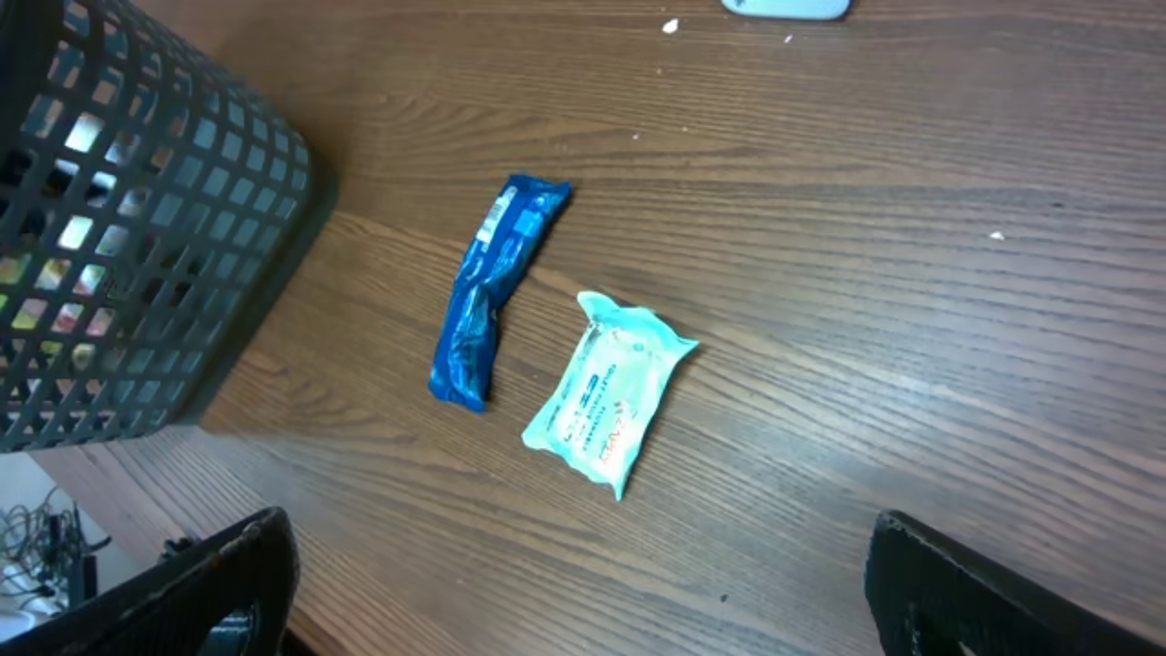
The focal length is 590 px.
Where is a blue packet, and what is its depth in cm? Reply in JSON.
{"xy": [529, 203], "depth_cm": 44.6}
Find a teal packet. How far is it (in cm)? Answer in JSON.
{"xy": [589, 425], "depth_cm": 39.3}
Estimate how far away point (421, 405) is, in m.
0.49
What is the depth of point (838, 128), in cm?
37.8
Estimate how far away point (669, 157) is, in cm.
42.9
